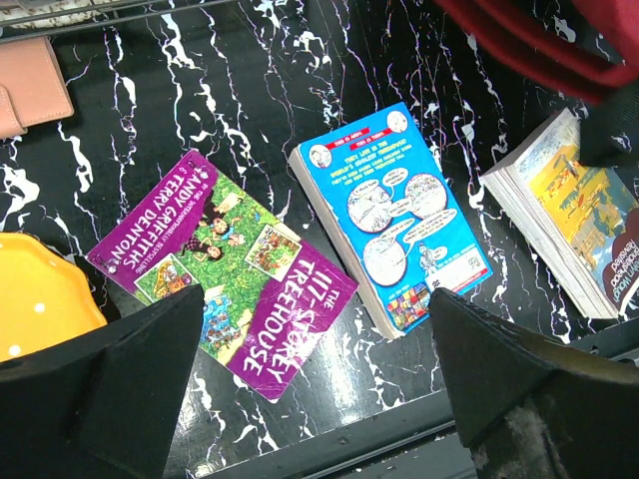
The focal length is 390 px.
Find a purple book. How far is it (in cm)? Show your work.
Pixel: (225, 274)
Opposite edges: (139, 203), (314, 347)
Size in the image = sqrt((314 - 139)**2 + (347 - 203)**2) = 227 px
Real size ~ 19.5 cm
Depth = focal length * real size / size in the image = 390 * 19.5 / 227 = 33.5 cm
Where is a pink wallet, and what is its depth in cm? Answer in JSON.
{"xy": [30, 84], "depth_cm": 32.9}
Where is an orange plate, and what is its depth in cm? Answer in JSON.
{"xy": [40, 300], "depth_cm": 32.2}
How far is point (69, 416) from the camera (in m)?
0.069
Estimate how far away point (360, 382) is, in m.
0.379
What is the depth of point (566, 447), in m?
0.068
